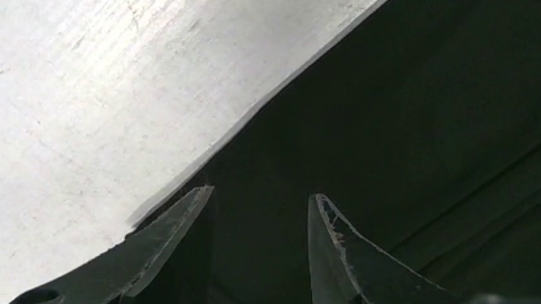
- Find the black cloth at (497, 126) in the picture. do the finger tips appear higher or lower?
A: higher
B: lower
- B
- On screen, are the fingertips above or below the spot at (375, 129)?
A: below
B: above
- A
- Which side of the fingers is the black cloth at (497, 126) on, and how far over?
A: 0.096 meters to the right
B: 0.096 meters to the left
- A
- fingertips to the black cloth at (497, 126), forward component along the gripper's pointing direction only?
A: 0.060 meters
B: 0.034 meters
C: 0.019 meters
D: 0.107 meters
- A
